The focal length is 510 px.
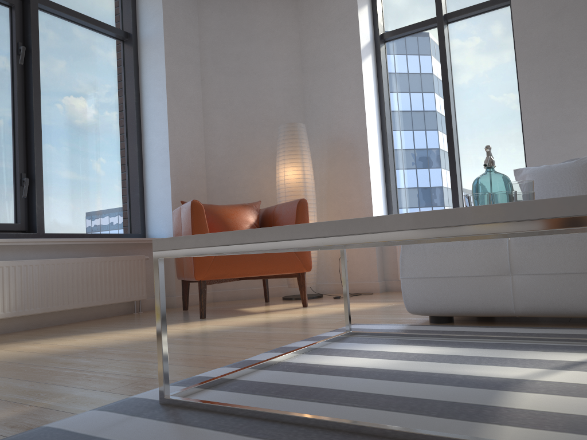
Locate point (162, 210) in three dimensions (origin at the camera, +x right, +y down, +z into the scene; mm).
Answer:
(-1140, -82, 4425)

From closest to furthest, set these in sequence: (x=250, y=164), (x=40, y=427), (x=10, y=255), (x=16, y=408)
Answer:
(x=40, y=427), (x=16, y=408), (x=10, y=255), (x=250, y=164)

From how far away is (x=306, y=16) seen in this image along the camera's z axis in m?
5.03

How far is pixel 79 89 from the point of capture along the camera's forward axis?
424cm

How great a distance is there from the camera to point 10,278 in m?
3.21

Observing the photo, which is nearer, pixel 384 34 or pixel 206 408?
pixel 206 408

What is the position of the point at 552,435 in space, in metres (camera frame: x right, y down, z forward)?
(0.48, 0.40, 0.95)

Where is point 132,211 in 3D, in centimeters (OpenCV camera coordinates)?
(-145, -8, 456)

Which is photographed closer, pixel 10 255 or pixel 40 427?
pixel 40 427

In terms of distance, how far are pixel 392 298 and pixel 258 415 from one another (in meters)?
2.89

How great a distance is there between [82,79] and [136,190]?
1.03 meters

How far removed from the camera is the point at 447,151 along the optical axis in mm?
4705

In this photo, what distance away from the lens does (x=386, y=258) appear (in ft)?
15.3

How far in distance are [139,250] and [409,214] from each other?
358cm

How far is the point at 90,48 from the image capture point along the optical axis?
14.3 feet

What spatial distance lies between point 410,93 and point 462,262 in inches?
116

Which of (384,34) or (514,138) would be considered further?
(384,34)

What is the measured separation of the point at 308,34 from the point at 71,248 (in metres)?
2.99

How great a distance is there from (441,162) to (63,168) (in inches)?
129

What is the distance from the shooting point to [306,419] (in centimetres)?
109

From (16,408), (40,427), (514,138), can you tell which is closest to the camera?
(40,427)

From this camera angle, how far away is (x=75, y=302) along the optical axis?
11.7ft

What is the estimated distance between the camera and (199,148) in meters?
4.72
